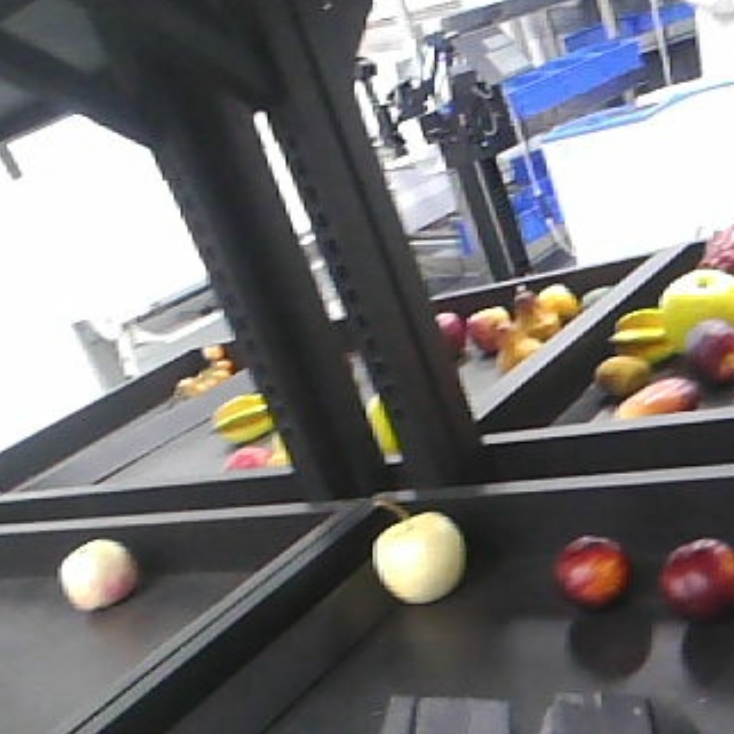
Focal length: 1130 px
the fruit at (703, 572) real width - 0.064 metres
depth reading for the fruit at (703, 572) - 0.824 metres
